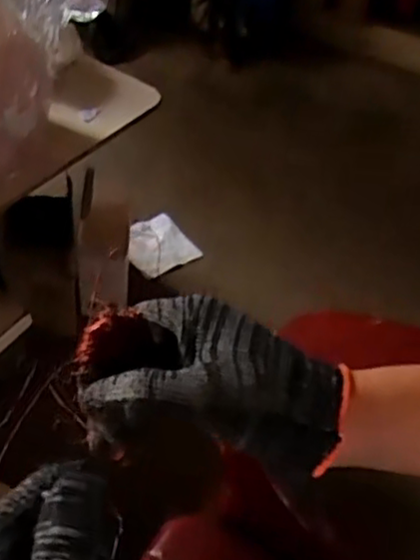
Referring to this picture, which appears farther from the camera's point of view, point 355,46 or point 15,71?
point 355,46

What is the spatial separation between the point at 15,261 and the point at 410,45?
3.673 feet

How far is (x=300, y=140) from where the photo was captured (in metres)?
1.81

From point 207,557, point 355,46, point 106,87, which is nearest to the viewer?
point 207,557

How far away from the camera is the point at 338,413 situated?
0.33 m

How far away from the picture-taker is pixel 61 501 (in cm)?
27.4

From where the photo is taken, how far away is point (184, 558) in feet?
1.98

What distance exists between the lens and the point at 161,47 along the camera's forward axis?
1646mm

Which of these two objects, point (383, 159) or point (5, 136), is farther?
point (383, 159)

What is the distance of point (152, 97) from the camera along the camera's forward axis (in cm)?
82.5

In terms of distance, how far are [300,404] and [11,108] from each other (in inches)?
17.41

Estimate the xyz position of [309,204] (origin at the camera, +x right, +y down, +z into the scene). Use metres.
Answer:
(0.259, -0.208, 1.870)

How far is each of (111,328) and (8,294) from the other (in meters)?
0.72

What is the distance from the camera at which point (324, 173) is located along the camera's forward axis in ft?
5.99

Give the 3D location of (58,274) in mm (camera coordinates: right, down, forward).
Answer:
(-231, -10, 1011)

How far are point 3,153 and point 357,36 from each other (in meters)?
1.25

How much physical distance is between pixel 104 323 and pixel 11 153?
0.38 m

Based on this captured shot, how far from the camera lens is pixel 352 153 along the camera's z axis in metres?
1.78

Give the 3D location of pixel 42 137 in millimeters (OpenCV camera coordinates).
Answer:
(-169, -145, 661)

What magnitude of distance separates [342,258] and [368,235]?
9.1 cm

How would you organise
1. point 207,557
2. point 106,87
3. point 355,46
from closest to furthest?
point 207,557, point 106,87, point 355,46

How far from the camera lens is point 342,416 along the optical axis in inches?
13.17
